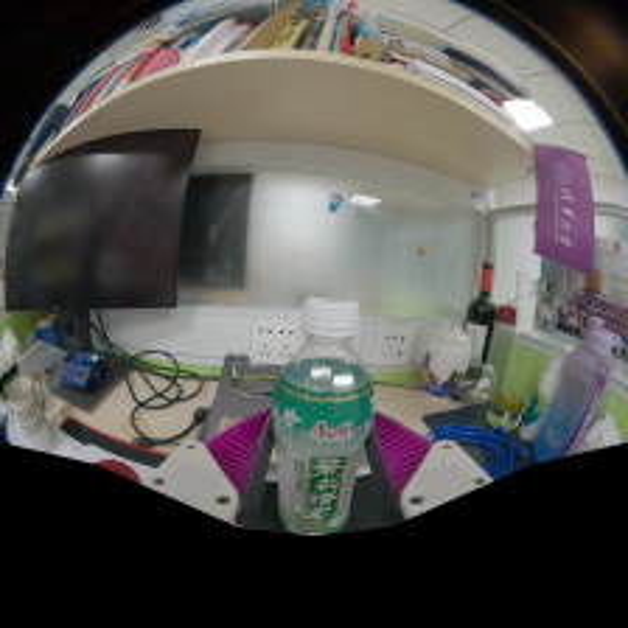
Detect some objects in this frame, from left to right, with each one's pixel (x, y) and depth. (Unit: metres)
black cable: [172, 393]; 0.365 m
white teapot: [447, 357]; 0.382 m
wine bottle: [480, 312]; 0.419 m
clear bottle with red cap: [506, 407]; 0.303 m

